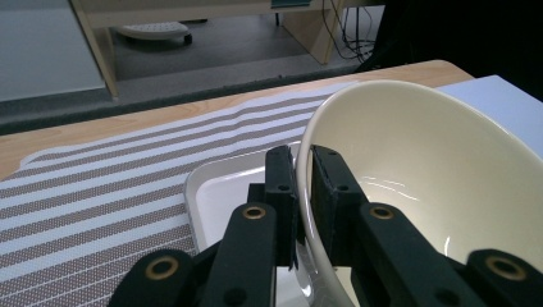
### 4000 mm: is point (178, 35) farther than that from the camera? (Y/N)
N.

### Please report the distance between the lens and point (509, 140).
106 mm.

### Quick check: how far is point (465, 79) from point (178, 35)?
1465 mm.

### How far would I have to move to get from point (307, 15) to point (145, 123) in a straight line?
1487 mm.

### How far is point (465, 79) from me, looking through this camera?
489 mm.

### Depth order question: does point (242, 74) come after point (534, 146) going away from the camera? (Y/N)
Y.

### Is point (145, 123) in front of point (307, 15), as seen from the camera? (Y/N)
Y.

